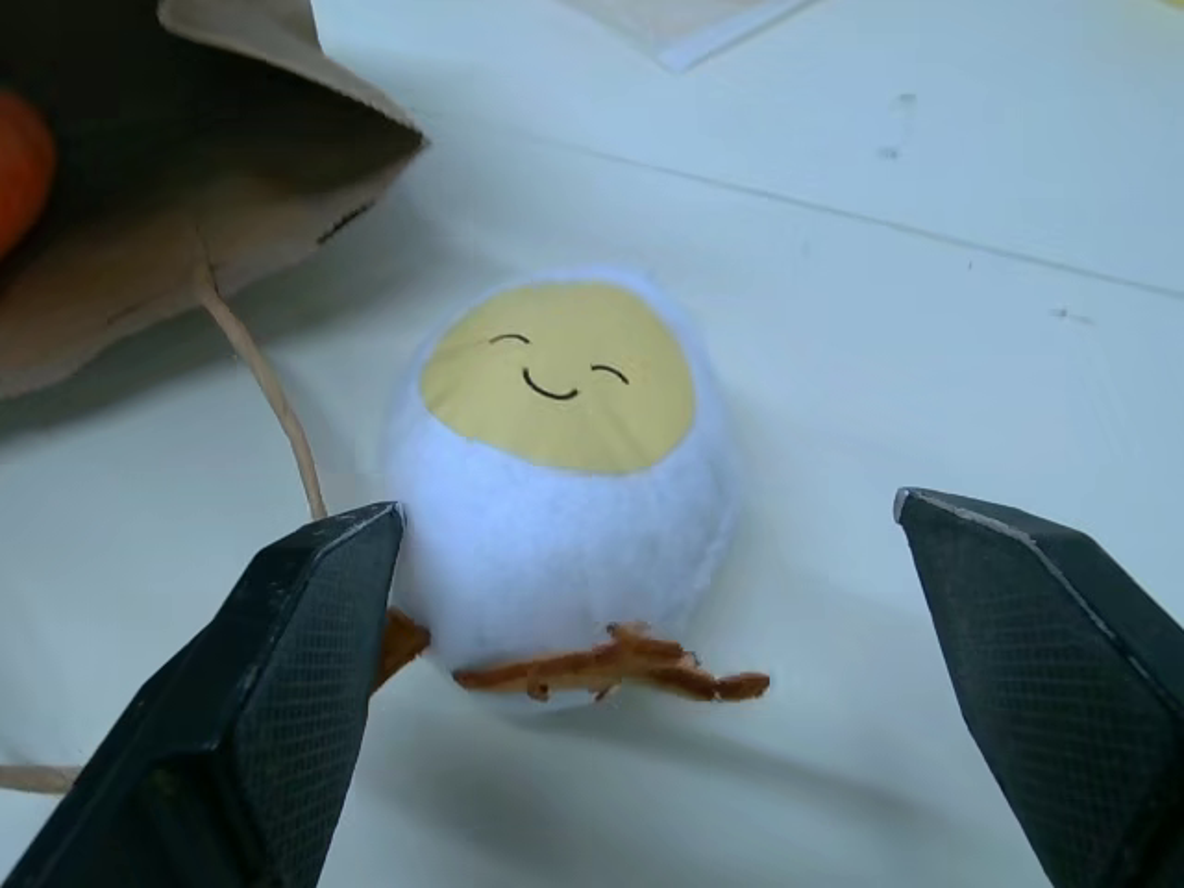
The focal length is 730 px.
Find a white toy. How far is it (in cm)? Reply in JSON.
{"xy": [561, 457], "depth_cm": 10.6}
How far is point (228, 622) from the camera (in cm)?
6.6
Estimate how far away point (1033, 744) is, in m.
0.072
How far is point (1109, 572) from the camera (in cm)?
7.0
